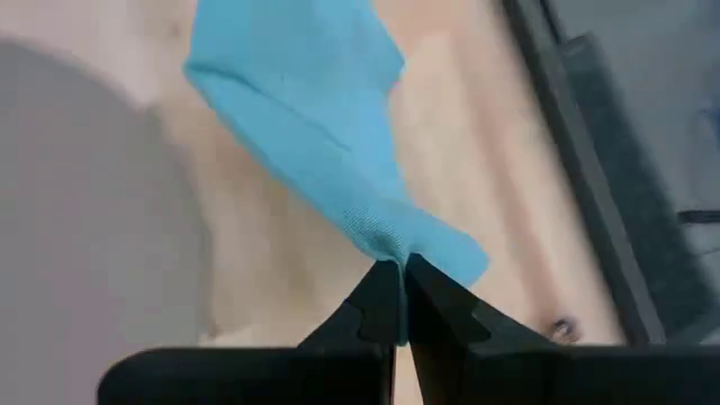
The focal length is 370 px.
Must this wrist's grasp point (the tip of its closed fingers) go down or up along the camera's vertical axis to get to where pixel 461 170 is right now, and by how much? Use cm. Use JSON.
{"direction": "up", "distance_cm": 5.0}

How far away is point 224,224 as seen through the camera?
0.945 feet

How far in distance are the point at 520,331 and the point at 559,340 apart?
12.53 inches

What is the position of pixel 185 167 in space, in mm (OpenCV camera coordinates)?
(-140, -29, 288)

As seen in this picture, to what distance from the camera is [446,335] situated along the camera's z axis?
2.54 inches

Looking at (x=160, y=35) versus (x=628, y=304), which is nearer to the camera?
(x=160, y=35)

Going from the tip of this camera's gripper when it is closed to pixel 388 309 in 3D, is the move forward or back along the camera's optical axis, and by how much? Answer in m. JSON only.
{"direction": "back", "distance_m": 0.040}

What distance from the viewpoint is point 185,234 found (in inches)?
11.04

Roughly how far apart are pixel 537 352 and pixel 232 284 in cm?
27.6

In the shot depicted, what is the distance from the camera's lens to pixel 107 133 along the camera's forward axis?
0.917ft

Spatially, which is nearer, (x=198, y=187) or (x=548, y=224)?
(x=198, y=187)

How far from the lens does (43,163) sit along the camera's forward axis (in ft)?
0.875

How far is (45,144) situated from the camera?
0.883ft

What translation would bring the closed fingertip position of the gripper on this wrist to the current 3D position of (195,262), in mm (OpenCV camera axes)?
(-138, 27, 170)

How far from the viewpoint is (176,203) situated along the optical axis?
283mm

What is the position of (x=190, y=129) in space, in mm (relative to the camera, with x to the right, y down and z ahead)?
(-138, -60, 294)

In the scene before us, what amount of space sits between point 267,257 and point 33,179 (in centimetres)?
17.8

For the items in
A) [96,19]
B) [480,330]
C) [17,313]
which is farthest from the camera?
[96,19]

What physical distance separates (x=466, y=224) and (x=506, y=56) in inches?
7.26

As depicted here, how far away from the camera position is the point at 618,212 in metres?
0.360

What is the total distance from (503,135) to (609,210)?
12.8 cm

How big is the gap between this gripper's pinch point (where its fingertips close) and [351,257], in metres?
0.200

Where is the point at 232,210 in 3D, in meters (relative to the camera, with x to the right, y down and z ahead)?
(-0.103, 0.006, 0.291)

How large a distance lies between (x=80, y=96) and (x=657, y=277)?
55.6cm

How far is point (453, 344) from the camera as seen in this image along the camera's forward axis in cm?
6.1

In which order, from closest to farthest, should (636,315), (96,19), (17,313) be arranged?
(17,313)
(96,19)
(636,315)
